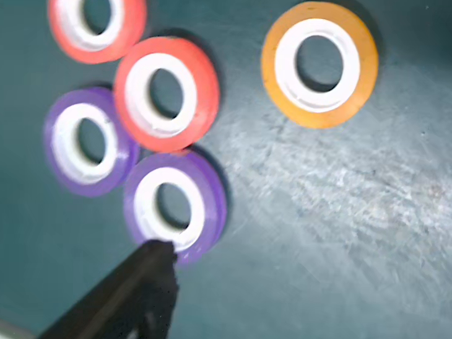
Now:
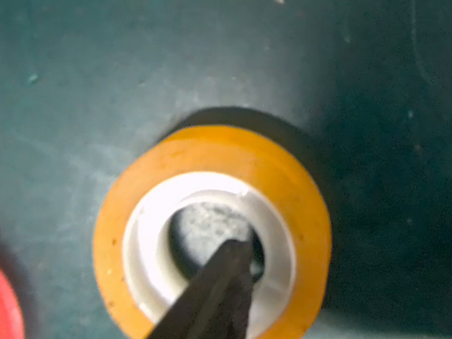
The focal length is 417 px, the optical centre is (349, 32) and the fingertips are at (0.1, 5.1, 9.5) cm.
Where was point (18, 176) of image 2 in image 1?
[227, 18]
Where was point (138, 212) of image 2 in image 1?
[287, 35]
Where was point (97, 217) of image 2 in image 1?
[266, 37]
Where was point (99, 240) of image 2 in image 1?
[266, 48]
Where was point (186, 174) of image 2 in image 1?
[311, 19]
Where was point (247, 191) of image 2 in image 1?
[339, 31]
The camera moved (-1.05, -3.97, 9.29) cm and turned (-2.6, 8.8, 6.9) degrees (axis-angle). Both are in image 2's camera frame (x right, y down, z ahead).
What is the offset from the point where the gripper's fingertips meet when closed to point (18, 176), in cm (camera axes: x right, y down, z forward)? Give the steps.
In image 1: (227, 18)
Lens distortion: small
Corrected for the turn = (227, 18) rotated by (2.6, -8.8, -6.9) degrees = (151, 17)
Shift in y = 17 - 176 = -159 px
Pixels from centre = 17 - 32 = -15 px
Depth = (focal length × move down - pixels from centre × move ahead) / shift = (417 × (-3.97) - (-15) × 9.29) / (-159) = (-1655.49 - (-139.35)) / (-159) = -1516.14 / (-159) = 9.5 cm
Right of the camera ≈ -7.6 cm
Down from the camera ≈ 3.1 cm
From the fingertips = (right, down, depth) - fingertips = (-7.6, 3.1, 9.5) - (0.1, 5.1, 9.5) = (-7.7, -2.0, 0.0) cm
Would closing now pinch that exact spot? no
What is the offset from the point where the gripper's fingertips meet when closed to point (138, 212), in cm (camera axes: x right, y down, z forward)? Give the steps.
In image 1: (287, 35)
Lens distortion: small
Corrected for the turn = (287, 35) rotated by (2.6, -8.8, -6.9) degrees = (219, 27)
Shift in y = 27 - 212 = -185 px
Pixels from centre = 27 - 32 = -5 px
Depth = (focal length × move down - pixels from centre × move ahead) / shift = (417 × (-3.97) - (-5) × 9.29) / (-185) = (-1655.49 - (-46.45)) / (-185) = -1609.04 / (-185) = 8.7 cm
Right of the camera ≈ -4.4 cm
Down from the camera ≈ 3.5 cm
From the fingertips = (right, down, depth) - fingertips = (-4.4, 3.5, 8.7) - (0.1, 5.1, 9.5) = (-4.5, -1.6, -0.8) cm
Would closing now pinch that exact spot? maybe
